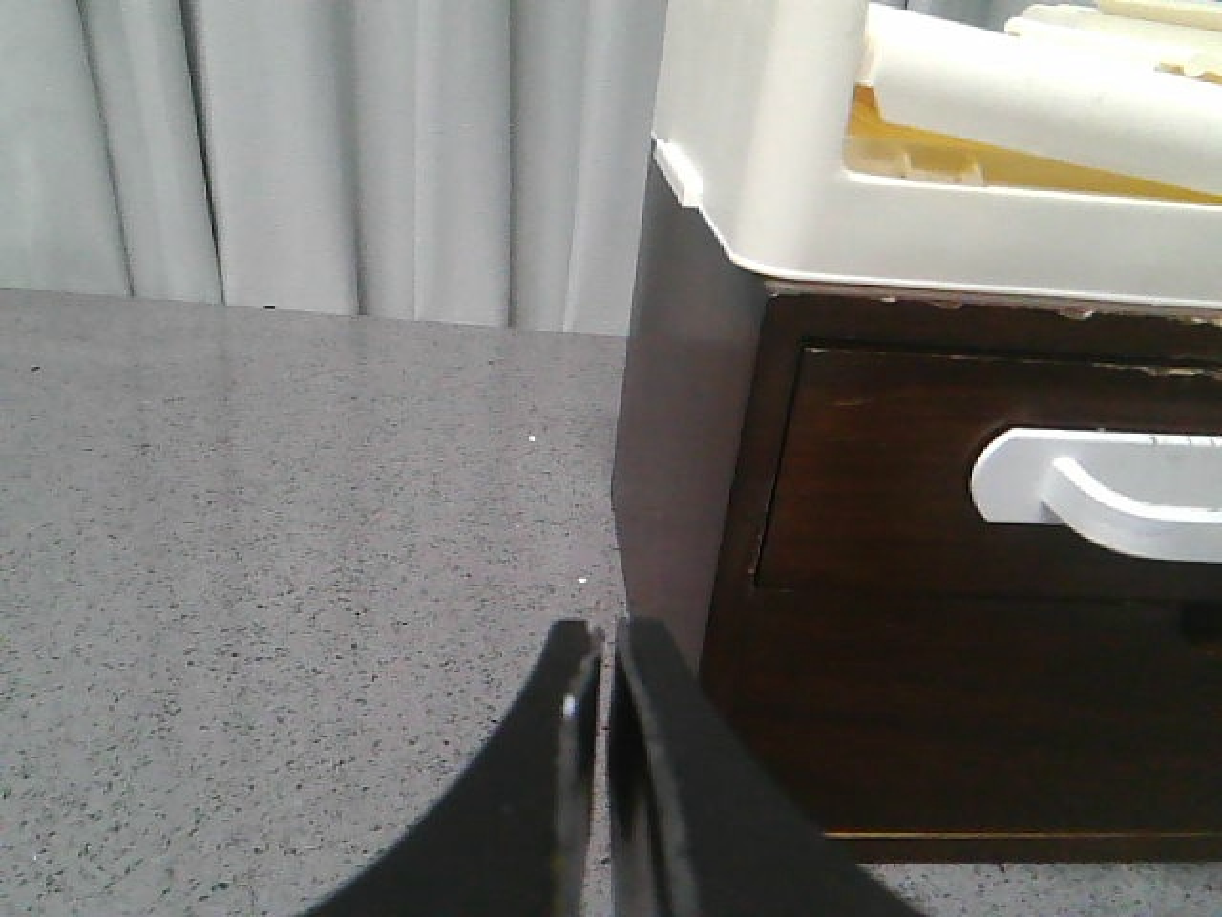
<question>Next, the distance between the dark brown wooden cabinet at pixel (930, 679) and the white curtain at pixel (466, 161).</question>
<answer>Roughly 537 mm.</answer>
